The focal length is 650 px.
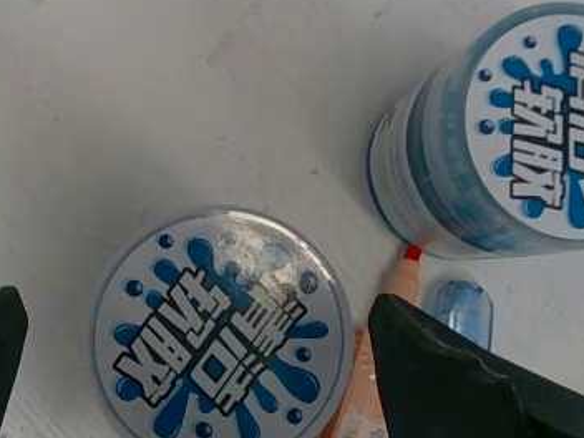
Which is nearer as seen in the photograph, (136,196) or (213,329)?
(213,329)

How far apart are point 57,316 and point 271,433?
0.312ft

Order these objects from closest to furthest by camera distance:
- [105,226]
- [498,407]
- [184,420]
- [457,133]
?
1. [498,407]
2. [184,420]
3. [457,133]
4. [105,226]

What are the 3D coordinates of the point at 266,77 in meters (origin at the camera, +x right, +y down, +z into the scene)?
(-0.010, -0.050, 0.231)

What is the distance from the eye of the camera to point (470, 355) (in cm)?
10.9

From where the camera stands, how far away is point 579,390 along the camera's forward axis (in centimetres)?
24.1

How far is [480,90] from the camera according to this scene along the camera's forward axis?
16.9cm

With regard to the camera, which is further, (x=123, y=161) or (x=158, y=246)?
(x=123, y=161)

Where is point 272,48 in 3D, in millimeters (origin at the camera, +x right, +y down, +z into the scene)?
(-7, -60, 232)

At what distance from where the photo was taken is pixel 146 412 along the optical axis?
146 mm

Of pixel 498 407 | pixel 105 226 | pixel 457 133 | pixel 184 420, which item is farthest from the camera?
pixel 105 226

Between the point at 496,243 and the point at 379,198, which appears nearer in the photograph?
the point at 496,243

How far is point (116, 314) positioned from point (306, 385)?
0.05m

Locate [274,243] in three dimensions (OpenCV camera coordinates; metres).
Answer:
(-0.004, 0.006, 0.155)

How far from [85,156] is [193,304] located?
9.1 centimetres

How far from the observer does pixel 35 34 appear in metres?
0.22

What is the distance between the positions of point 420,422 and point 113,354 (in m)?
0.07

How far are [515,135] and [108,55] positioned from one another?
134 millimetres

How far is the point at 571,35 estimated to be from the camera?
0.576 feet

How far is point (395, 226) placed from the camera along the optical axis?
22.7 centimetres

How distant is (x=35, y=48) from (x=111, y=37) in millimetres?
26

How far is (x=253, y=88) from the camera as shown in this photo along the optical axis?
22.9 cm

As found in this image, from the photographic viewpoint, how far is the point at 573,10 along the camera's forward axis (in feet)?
0.58
